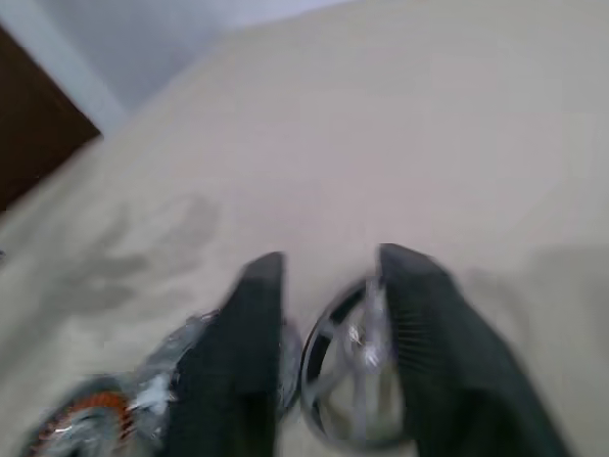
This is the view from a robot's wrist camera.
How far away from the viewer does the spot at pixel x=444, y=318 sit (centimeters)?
Approx. 6.9 centimeters
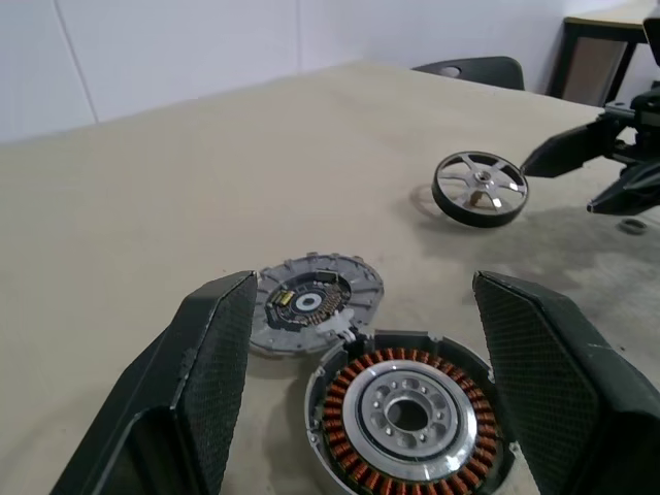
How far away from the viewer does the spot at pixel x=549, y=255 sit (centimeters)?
Approx. 28.0 centimeters
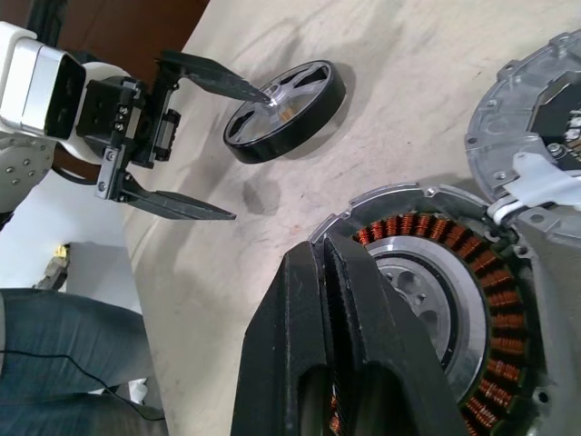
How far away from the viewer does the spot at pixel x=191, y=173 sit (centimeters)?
Approx. 32.3 centimeters
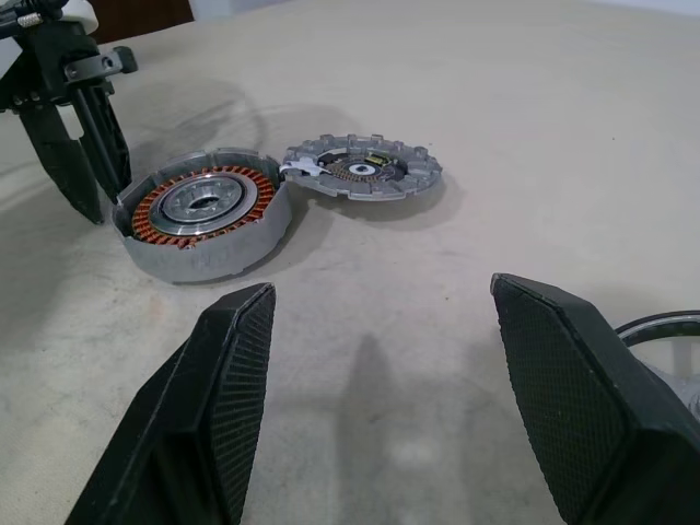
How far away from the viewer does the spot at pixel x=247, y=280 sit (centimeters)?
Approx. 19.3 centimeters
